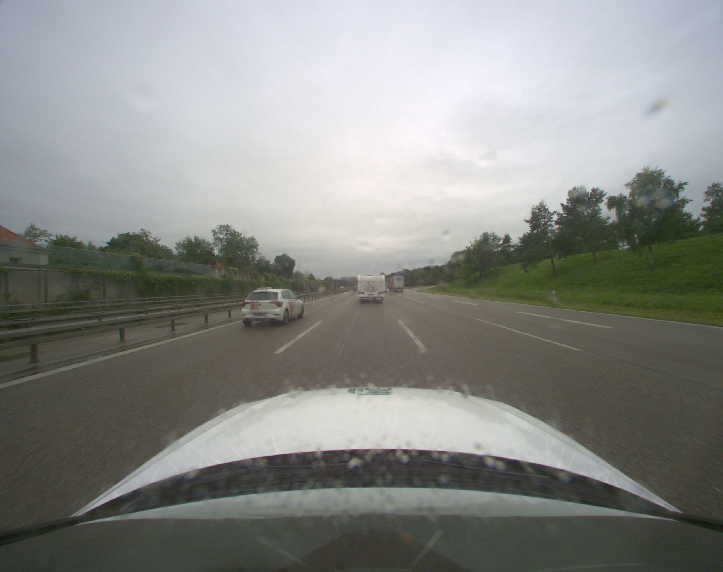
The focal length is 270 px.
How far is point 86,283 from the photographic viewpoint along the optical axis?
27.2 m

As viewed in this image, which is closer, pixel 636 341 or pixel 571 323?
pixel 636 341

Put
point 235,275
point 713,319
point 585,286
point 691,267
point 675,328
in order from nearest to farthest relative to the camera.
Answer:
point 675,328
point 713,319
point 691,267
point 585,286
point 235,275

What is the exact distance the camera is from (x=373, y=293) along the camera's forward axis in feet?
76.0

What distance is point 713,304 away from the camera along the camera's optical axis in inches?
515

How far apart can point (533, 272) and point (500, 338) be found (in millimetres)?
45786

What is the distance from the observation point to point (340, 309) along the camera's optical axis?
18.2 metres

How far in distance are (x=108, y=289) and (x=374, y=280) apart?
96.1ft

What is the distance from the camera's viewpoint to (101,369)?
16.8 feet

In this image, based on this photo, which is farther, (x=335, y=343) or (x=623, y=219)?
(x=623, y=219)

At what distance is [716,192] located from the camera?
135ft

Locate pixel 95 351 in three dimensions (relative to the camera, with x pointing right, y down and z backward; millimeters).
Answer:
(-6649, 1621, -6645)

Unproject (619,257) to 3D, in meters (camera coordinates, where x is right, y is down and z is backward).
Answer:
(30.38, -3.14, -32.45)

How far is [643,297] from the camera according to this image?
1728 centimetres

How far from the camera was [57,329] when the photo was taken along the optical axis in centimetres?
580

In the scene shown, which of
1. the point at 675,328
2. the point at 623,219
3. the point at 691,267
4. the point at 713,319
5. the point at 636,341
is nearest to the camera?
the point at 636,341

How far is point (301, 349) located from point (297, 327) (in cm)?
367

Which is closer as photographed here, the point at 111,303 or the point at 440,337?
the point at 440,337

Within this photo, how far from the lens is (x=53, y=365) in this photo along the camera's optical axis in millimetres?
5387

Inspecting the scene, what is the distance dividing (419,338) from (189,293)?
44473mm

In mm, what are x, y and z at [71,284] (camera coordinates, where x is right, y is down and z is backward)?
(-28053, 40, -25721)

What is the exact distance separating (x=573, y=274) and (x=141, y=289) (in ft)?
177

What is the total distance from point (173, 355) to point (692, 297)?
83.4ft
